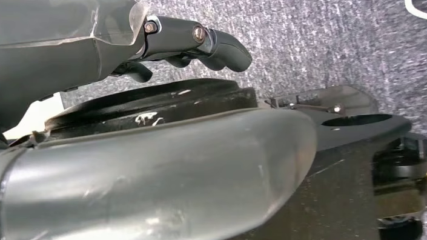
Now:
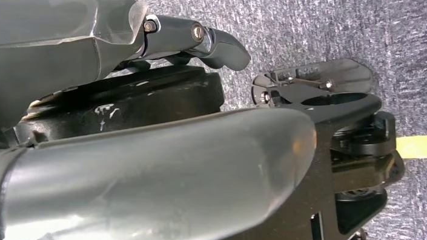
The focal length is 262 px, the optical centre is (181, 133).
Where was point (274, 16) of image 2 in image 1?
[272, 44]
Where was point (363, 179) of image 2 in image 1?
[406, 204]
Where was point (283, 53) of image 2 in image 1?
[282, 80]
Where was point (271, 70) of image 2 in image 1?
[270, 96]
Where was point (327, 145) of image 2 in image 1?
[369, 165]
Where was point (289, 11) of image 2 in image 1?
[288, 40]
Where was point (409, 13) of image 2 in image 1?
[403, 44]
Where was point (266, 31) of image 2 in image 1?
[265, 59]
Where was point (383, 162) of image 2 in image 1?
[423, 185]
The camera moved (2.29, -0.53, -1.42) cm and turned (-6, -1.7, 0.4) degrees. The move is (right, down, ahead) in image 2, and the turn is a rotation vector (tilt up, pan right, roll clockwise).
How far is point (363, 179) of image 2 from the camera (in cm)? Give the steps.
In image 1: (406, 204)
Lens distortion: small
Without the rotation = (406, 204) rotated by (6, 1.7, -0.4) degrees = (415, 175)
Disparity in x = 415 - 363 = 52 px
Pixels from centre = 415 - 181 = 234 px
Depth = (focal length × move right - pixels from centre × move ahead) / disparity = (262 × 2.29 - 234 × (-1.42)) / 52 = (599.98 - (-332.28)) / 52 = 932.26 / 52 = 17.9 cm
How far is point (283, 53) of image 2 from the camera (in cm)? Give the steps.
In image 1: (282, 80)
Lens distortion: small
Without the rotation = (282, 80) rotated by (6, 1.7, -0.4) degrees = (294, 49)
Disparity in x = 294 - 283 = 11 px
Pixels from centre = 294 - 181 = 113 px
Depth = (focal length × move right - pixels from centre × move ahead) / disparity = (262 × 2.29 - 113 × (-1.42)) / 11 = (599.98 - (-160.46)) / 11 = 760.44 / 11 = 69.1 cm
